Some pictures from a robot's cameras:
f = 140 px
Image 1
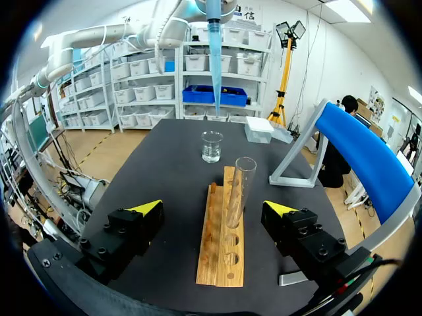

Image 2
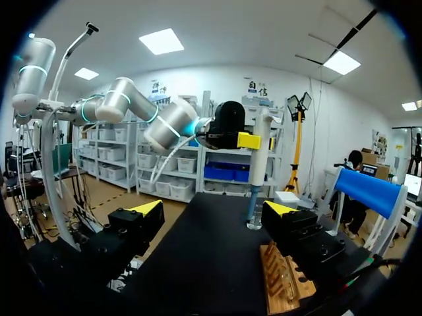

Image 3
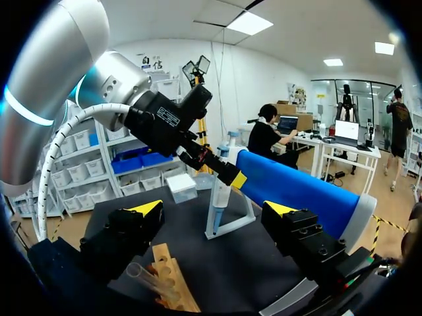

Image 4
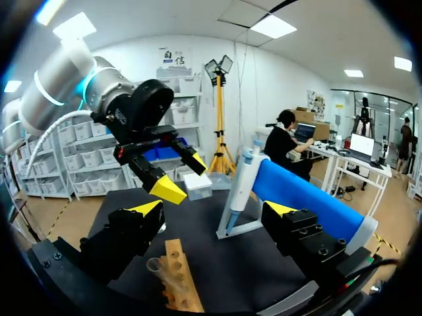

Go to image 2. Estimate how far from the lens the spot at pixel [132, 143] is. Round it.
Looks like 232cm.

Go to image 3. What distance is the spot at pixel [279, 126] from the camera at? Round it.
I'd say 197cm.

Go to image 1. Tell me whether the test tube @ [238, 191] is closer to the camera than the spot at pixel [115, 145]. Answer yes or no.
Yes.

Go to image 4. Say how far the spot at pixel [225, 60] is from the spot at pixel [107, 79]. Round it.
Around 164cm, point to point.

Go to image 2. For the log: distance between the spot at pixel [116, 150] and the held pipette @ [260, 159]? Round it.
Approximately 299cm.

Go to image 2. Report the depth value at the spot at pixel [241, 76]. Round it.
It's about 232cm away.

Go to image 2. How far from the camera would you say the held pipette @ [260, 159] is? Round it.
Its depth is about 22cm.

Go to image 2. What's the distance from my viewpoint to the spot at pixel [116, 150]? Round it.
237cm, roughly.

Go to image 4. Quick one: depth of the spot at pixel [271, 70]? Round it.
It's 256cm away.

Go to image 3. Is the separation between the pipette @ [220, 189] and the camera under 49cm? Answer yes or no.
Yes.

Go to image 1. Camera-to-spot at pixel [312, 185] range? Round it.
Maybe 36cm.

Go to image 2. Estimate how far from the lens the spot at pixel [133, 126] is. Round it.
Estimated at 234cm.

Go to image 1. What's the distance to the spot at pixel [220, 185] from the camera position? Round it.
Roughly 37cm.

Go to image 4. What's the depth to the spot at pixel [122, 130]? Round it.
I'd estimate 17cm.

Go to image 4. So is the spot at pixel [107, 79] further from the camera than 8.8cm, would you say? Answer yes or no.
Yes.

